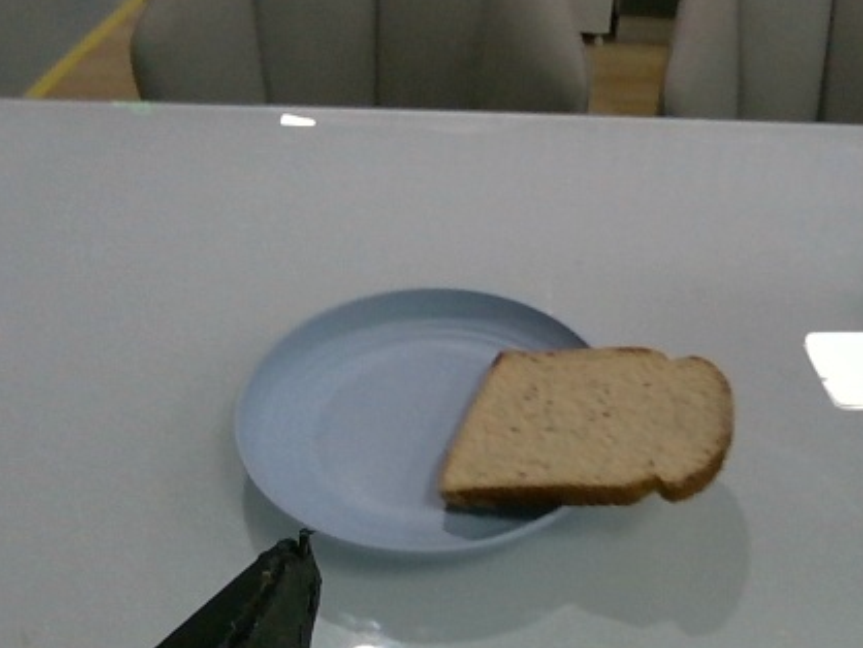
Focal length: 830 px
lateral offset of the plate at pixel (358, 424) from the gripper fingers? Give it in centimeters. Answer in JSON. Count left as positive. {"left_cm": 11.4}
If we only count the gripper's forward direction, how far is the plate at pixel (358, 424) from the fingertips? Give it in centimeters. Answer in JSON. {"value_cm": 28.7}
